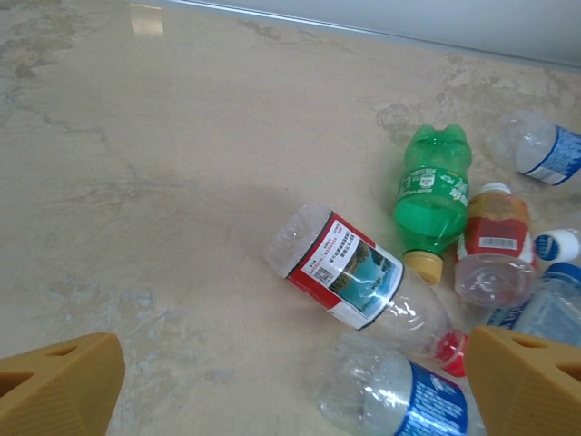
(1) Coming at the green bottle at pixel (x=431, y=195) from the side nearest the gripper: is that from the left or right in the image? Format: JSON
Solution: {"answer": "left"}
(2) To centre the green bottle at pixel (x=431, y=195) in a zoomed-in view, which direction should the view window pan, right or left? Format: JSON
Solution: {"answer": "right"}
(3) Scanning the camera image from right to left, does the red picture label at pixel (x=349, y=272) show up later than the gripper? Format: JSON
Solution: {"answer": "no"}
